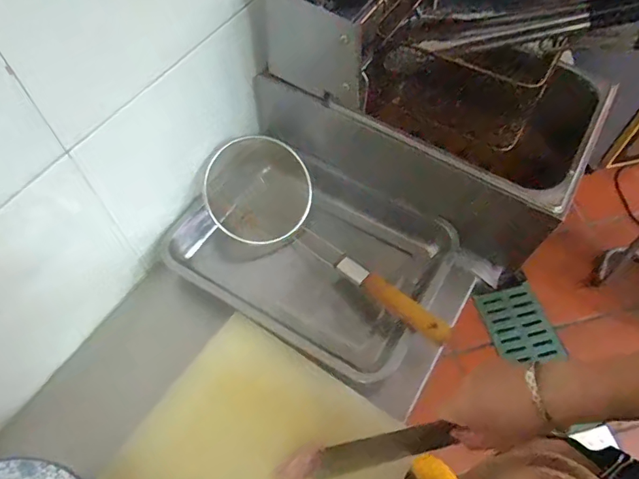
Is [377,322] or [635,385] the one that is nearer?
[635,385]

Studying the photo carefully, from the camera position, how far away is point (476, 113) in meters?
0.604

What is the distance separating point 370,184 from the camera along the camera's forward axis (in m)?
0.694

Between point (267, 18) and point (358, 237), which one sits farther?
point (358, 237)

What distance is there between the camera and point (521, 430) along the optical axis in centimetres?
40.7

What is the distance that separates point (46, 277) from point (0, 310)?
59 mm

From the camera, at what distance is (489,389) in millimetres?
421

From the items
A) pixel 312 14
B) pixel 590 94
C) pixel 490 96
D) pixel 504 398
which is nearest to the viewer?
pixel 504 398

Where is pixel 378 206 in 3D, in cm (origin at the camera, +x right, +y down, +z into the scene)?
(8.8, -4.9, 69.2)

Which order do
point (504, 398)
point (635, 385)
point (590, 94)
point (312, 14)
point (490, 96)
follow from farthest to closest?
point (590, 94) > point (490, 96) > point (312, 14) > point (504, 398) > point (635, 385)

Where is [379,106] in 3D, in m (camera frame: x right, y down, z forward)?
(0.088, -0.194, 0.675)

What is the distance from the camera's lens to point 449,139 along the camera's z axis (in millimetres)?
655

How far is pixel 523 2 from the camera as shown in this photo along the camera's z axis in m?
0.596

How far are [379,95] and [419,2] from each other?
142mm

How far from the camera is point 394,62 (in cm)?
62.6

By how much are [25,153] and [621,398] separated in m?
0.619

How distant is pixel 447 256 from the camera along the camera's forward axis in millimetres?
656

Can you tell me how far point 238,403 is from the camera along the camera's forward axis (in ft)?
1.751

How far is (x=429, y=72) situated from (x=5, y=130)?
19.68 inches

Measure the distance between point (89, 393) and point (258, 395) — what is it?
25.8 centimetres

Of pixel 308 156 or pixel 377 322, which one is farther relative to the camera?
pixel 308 156

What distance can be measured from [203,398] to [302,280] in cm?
21.0

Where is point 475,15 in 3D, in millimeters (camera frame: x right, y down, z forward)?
(221, -317, 657)
